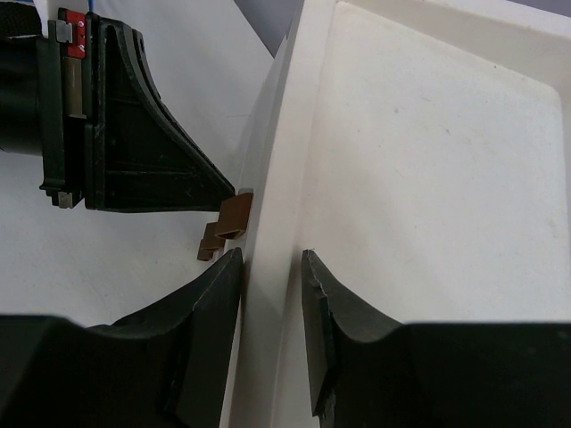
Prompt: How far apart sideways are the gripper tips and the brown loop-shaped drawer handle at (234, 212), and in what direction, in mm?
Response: left 20 mm

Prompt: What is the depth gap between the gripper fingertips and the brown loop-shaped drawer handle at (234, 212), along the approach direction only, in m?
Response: ~0.032 m

